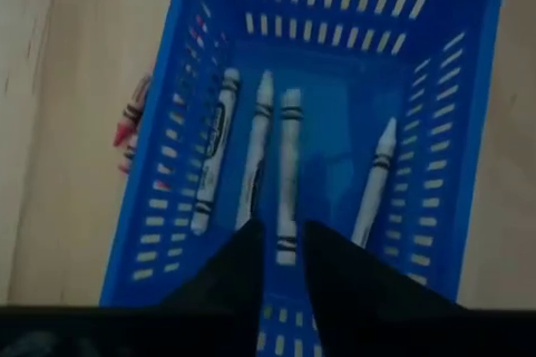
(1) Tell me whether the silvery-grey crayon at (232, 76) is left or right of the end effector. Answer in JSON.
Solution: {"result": "left"}
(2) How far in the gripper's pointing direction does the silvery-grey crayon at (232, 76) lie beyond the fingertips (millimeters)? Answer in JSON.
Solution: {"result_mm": 89}
